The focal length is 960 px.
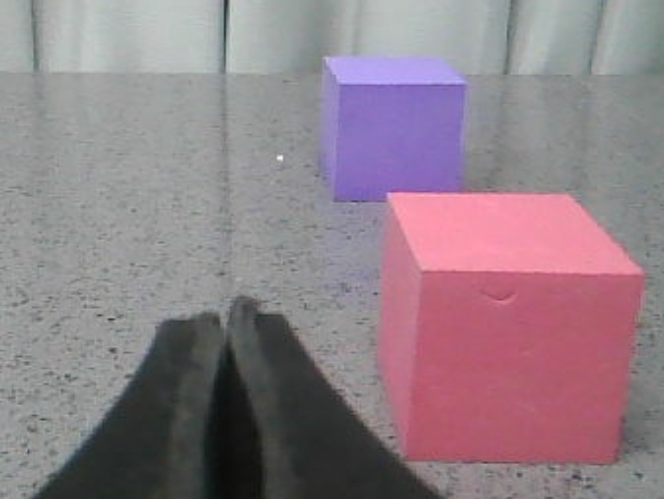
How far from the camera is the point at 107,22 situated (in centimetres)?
69.0

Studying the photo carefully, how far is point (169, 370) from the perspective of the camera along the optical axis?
105mm

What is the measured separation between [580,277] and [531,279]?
13 mm

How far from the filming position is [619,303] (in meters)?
0.270

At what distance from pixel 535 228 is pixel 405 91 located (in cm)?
17.8

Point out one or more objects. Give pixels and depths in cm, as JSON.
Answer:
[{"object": "pink cube", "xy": [509, 325], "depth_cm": 27.1}]

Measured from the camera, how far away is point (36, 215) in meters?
0.438

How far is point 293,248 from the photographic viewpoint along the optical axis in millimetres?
417

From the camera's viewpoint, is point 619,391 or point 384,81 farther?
point 384,81

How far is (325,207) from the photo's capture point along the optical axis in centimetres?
46.5

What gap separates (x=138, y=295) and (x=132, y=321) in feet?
0.066

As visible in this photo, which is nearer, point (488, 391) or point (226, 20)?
point (488, 391)

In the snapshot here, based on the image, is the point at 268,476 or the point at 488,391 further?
the point at 488,391

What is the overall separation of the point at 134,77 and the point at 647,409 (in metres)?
0.475

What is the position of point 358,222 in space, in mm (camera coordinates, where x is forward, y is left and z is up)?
(448, -12, 12)

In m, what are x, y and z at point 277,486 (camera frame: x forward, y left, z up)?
(0.081, 0.005, -0.019)

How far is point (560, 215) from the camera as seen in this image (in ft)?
0.992

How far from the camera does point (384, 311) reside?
12.75 inches
